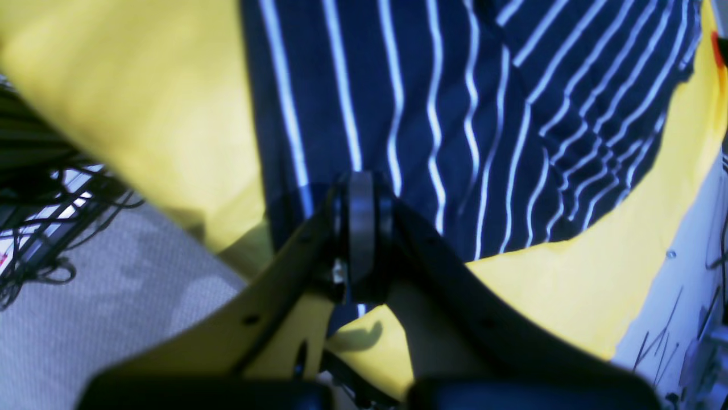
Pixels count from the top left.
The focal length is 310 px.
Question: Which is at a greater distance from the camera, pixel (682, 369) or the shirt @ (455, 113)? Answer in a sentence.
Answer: Of the two, pixel (682, 369) and the shirt @ (455, 113), the farther is pixel (682, 369).

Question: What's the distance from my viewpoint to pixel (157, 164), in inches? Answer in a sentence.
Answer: The depth of pixel (157, 164) is 4.4 in.

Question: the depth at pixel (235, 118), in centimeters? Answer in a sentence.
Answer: The distance between the lens and pixel (235, 118) is 11.9 cm.

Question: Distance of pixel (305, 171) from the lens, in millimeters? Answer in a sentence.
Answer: Pixel (305, 171) is at a depth of 134 mm.

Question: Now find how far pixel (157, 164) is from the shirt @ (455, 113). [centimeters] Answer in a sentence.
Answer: Taking depth into account, the shirt @ (455, 113) and pixel (157, 164) are 14.2 cm apart.

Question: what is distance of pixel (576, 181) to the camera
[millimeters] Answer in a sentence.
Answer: Along the camera's viewing axis, pixel (576, 181) is 251 mm out.

